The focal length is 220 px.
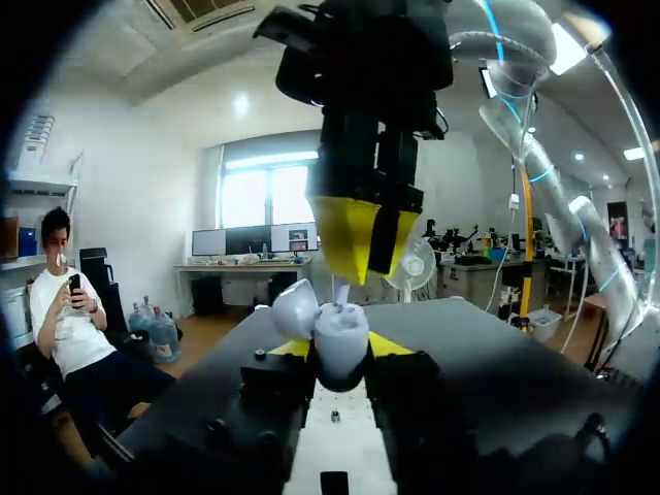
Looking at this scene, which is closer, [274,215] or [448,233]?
[448,233]

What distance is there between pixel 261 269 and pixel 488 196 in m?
3.164

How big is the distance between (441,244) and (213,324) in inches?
102.45

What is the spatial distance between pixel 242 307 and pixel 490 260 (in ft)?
9.983

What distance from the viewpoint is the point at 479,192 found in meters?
2.591

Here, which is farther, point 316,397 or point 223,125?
point 223,125

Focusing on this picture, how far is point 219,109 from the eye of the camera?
1854 millimetres

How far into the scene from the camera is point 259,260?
7.577 ft

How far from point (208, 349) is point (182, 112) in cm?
263.3

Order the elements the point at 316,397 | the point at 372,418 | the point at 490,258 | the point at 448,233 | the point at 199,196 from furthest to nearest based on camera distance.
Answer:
the point at 199,196 → the point at 448,233 → the point at 490,258 → the point at 316,397 → the point at 372,418

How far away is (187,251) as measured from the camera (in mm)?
2458

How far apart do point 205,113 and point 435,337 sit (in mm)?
2969

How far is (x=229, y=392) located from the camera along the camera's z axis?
0.790 feet

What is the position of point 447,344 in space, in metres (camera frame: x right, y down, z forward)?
(0.211, 0.182, 0.362)

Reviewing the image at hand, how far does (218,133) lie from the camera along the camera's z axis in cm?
236.0

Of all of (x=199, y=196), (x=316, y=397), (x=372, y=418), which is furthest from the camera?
(x=199, y=196)

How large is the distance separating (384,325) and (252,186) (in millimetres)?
3034

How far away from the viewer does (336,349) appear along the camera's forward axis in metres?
0.088

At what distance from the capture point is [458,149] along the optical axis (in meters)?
2.574

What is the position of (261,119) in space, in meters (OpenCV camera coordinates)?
(-0.999, -1.702, 2.269)

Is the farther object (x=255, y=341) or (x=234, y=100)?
(x=234, y=100)

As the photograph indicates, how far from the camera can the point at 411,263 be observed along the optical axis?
1082mm

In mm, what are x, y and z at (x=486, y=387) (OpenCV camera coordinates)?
(208, 192, 210)
